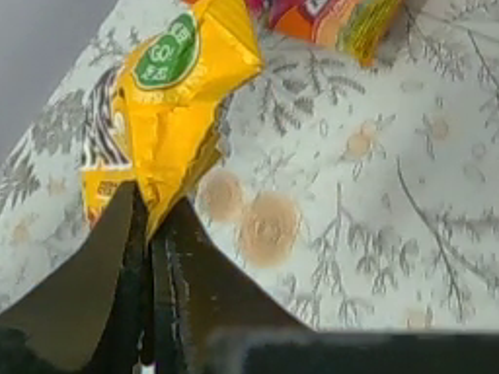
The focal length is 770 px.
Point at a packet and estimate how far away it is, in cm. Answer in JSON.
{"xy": [151, 131], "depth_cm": 13.0}
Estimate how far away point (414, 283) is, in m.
0.336
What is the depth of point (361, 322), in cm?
34.6
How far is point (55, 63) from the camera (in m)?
0.644
